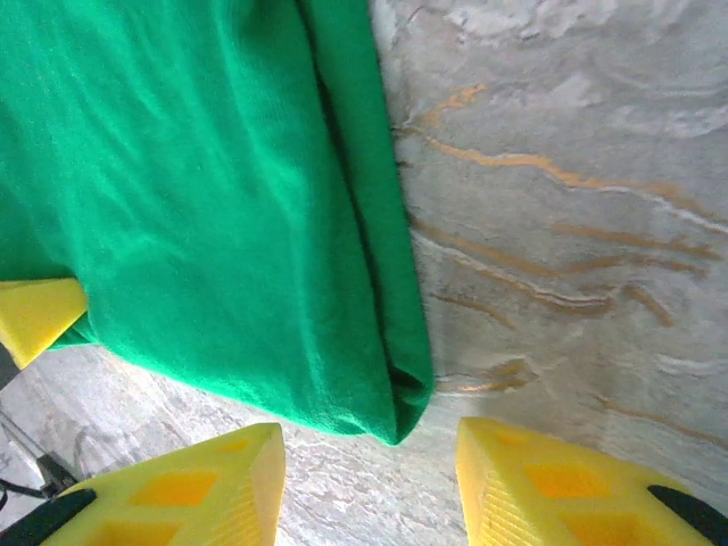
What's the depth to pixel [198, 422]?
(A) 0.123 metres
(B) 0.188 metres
B

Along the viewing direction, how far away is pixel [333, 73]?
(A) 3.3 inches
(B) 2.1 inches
A

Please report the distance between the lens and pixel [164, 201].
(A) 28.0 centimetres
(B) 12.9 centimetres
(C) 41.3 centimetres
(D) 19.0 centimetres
B

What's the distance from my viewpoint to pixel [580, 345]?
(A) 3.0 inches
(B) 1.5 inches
A

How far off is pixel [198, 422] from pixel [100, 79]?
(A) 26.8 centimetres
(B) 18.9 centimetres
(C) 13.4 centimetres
C

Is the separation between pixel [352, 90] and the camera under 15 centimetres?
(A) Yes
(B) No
A

